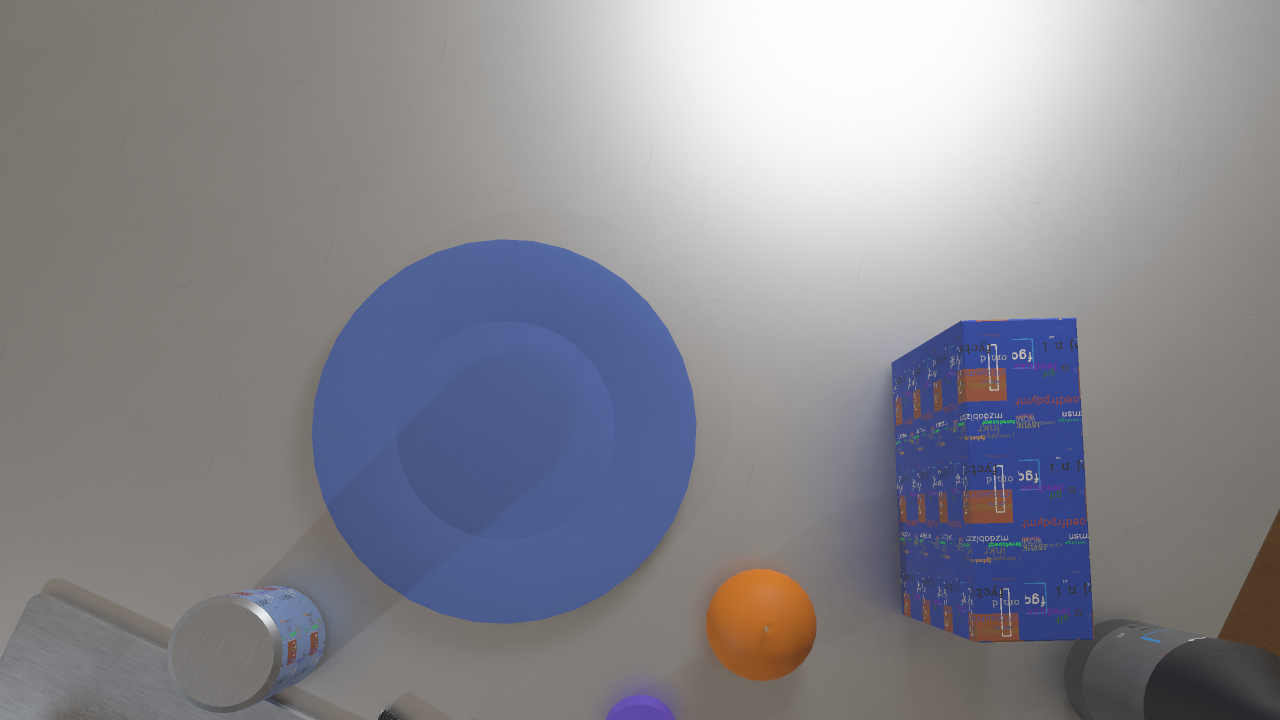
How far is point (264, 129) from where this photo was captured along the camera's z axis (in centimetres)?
98.5

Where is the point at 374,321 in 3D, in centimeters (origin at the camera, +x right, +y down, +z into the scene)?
(-17.4, -2.5, 95.8)

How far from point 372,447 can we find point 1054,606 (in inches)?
17.49

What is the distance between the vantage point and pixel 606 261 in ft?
3.201

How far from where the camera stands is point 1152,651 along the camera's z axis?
82.1 centimetres

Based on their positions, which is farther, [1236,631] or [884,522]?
[1236,631]

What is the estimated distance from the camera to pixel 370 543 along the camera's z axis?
0.942m

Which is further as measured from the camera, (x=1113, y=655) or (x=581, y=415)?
(x=581, y=415)

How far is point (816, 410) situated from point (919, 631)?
6.21 inches

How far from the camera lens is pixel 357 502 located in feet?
3.104

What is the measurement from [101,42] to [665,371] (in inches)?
17.46

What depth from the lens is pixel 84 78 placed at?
989mm

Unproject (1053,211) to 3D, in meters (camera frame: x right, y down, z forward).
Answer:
(0.277, -0.099, 0.979)

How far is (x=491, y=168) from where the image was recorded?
38.67 inches

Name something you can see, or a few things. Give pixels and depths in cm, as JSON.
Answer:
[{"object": "box", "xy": [994, 482], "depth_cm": 74.8}]

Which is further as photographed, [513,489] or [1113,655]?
[513,489]

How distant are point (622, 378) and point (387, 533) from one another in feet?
0.598

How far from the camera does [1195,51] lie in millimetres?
991
